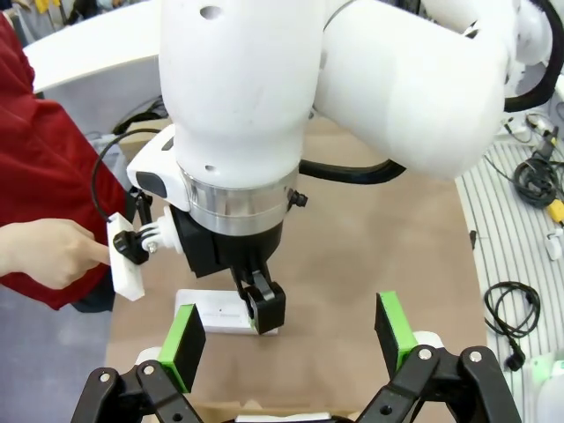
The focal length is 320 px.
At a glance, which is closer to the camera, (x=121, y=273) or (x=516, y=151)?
(x=121, y=273)

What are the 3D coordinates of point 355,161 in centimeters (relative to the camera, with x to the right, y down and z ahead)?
(13.3, -10.3, 58.3)

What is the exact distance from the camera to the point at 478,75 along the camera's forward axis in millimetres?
133

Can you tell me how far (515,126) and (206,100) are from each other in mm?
979

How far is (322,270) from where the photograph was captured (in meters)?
0.482

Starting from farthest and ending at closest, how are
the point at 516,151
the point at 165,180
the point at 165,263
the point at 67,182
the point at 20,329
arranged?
the point at 20,329 > the point at 516,151 > the point at 67,182 > the point at 165,263 > the point at 165,180

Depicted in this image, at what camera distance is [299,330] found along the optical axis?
0.439 m

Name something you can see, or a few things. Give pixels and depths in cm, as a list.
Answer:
- clock [220, 313]: 38.4 cm

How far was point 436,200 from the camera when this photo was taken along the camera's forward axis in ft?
1.750

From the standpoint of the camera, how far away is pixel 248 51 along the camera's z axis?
125 mm

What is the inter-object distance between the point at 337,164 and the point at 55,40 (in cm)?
154.7

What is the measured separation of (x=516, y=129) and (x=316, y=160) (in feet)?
2.234

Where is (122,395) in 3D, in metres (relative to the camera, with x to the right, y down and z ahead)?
(-0.055, 0.061, 0.087)

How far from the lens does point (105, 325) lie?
1385mm

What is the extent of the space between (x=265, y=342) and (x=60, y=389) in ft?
5.109

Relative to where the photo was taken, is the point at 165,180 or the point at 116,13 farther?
the point at 116,13

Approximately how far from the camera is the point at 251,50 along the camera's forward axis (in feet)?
0.408

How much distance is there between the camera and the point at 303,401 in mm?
387
